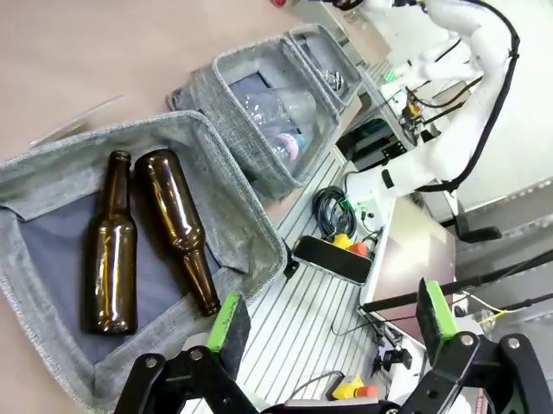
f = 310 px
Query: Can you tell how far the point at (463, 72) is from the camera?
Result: 162.5 centimeters
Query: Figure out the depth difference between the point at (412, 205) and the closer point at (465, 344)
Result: 101.7 centimeters
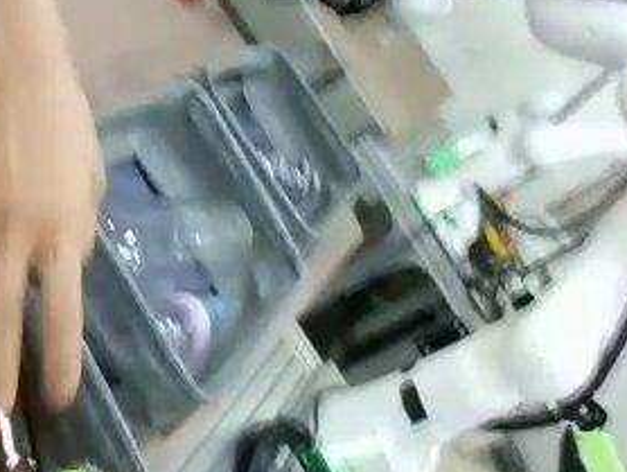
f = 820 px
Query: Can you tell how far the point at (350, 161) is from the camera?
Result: 108.3 centimeters
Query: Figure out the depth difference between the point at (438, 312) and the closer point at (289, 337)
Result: 116.0 centimeters
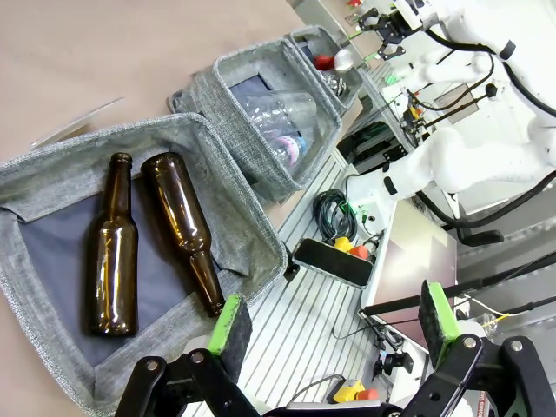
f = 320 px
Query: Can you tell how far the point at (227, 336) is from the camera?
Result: 10.7 centimeters
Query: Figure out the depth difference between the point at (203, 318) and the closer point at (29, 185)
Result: 10.9 centimeters
